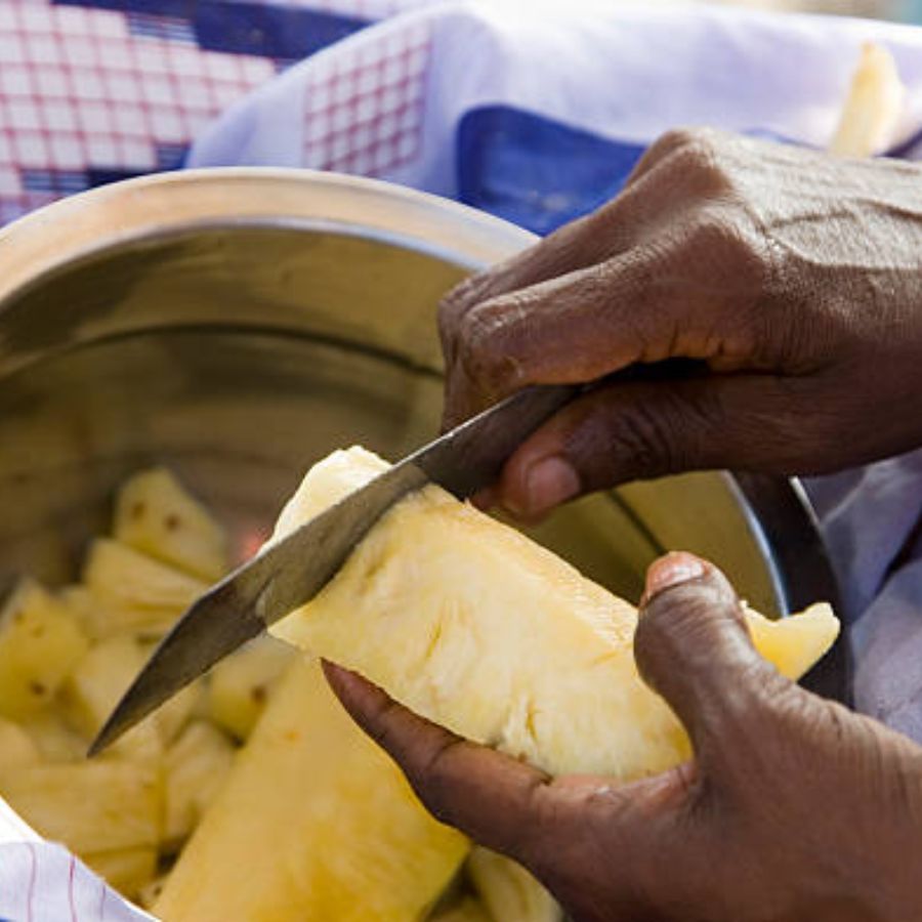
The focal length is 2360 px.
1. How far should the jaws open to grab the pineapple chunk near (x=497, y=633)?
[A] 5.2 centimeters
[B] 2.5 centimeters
A
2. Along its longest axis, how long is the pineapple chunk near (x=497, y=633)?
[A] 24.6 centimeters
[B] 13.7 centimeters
B
